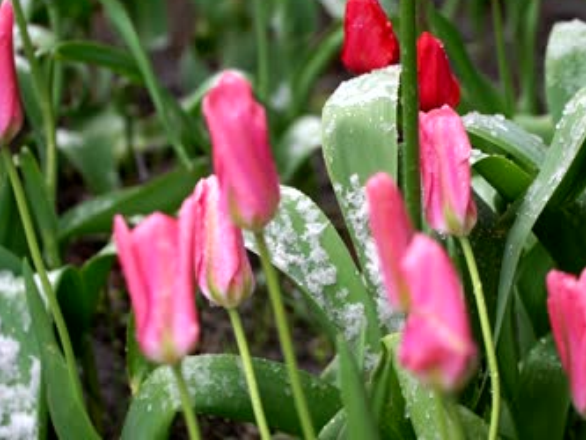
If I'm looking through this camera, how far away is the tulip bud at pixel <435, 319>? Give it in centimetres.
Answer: 84.6 centimetres
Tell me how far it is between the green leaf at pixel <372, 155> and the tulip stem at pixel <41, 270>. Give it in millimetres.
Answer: 165 millimetres
